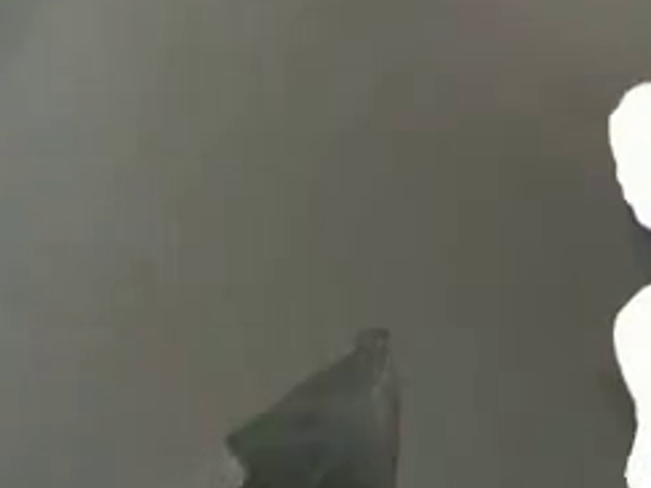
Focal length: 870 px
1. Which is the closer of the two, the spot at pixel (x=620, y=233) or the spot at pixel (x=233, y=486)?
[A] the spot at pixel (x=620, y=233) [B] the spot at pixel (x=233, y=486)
B
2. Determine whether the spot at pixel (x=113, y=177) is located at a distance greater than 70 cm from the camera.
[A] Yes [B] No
B
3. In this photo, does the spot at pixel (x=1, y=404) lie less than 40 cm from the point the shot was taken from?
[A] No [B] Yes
B
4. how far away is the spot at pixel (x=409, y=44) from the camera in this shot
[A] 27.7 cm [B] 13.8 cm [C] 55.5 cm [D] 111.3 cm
A
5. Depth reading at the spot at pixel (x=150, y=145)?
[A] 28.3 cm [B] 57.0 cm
A
